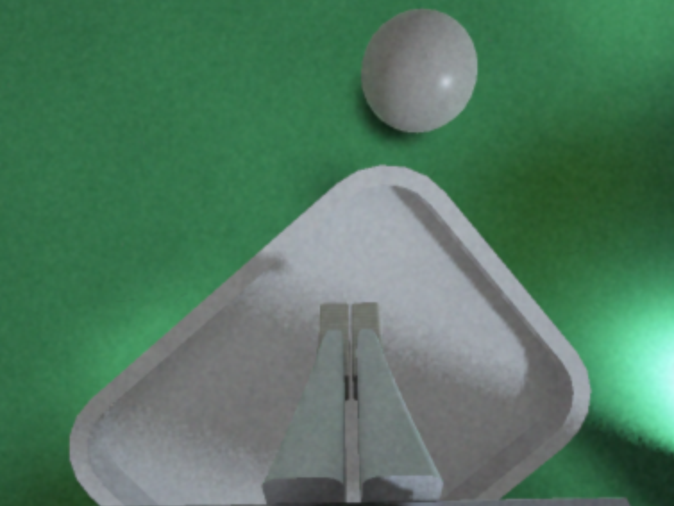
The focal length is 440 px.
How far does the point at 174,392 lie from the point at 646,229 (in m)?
0.223

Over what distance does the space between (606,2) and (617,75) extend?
1.20 inches

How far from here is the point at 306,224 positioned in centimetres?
17.7

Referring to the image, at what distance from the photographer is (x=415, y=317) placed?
19.6 centimetres

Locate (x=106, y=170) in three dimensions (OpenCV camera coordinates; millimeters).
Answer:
(-97, -35, 190)

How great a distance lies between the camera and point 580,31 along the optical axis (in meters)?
0.182

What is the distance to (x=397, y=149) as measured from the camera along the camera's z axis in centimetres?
18.9

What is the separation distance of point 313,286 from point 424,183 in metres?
0.065

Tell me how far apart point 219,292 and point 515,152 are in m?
0.139

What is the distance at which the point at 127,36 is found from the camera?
18.2cm

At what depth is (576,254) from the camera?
195 millimetres

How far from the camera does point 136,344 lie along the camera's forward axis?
200 millimetres

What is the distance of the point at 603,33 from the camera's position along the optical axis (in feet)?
0.598

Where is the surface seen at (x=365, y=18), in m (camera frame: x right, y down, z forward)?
(0.012, -0.097, 0.181)

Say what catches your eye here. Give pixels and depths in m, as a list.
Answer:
- tray [269, 349]: 0.197 m
- ball [419, 70]: 0.144 m
